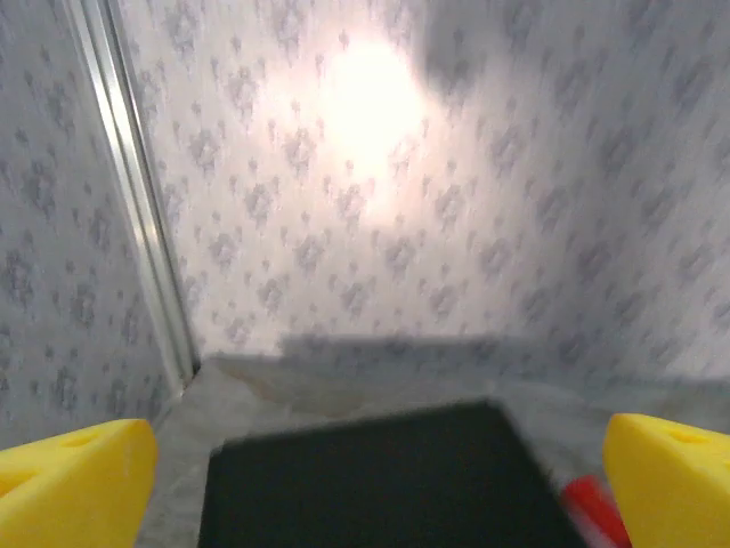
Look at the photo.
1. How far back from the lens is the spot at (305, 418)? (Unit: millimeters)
Approx. 539 mm.
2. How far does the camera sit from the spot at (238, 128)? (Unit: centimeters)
Approx. 51.4 cm.
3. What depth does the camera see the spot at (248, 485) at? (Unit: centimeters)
Approx. 38.4 cm.
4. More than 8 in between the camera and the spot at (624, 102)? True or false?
True.
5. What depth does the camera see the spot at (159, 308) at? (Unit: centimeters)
Approx. 60.5 cm.
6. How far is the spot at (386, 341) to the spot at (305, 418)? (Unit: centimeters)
Approx. 15.4 cm.
